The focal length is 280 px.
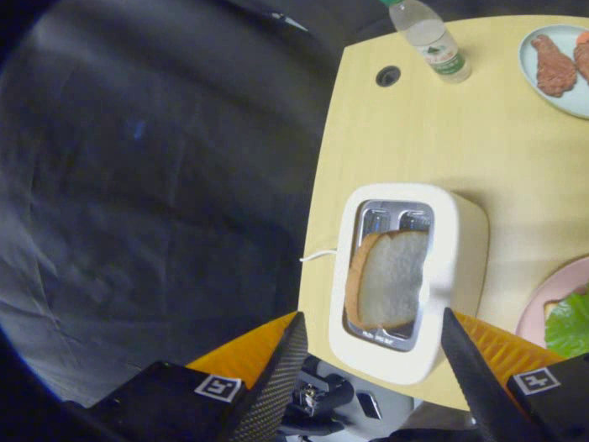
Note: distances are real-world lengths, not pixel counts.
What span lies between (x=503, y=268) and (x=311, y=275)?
353mm

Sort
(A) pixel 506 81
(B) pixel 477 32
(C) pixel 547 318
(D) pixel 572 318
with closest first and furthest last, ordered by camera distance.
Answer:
(D) pixel 572 318 → (C) pixel 547 318 → (A) pixel 506 81 → (B) pixel 477 32

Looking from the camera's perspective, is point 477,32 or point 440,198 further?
point 477,32

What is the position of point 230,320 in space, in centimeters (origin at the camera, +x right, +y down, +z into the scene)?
(-20.9, 33.3, 76.6)

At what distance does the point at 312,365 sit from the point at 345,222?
3.065 feet

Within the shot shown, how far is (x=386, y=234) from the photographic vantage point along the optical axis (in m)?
0.196

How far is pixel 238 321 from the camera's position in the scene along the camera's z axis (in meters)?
0.781

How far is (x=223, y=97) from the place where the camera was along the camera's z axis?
22.69 inches

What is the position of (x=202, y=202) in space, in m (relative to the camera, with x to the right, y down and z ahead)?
(-0.225, -0.047, 0.644)

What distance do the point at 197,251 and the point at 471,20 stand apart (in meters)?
0.848

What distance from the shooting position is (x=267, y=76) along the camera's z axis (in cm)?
60.1

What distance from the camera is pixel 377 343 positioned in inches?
9.09

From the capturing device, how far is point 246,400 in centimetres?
7.3

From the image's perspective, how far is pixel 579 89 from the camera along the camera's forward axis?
176 millimetres

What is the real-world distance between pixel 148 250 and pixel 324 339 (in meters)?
0.454

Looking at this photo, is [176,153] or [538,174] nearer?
[538,174]

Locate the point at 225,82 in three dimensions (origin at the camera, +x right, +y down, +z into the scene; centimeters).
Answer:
(-18.7, -35.8, 56.1)

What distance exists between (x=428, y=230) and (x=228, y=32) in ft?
2.160

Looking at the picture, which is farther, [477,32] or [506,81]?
[477,32]

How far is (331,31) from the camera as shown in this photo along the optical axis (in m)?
0.534

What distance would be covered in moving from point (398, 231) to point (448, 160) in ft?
0.756

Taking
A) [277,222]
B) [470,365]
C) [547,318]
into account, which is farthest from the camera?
[277,222]

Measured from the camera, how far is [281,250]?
2.628ft
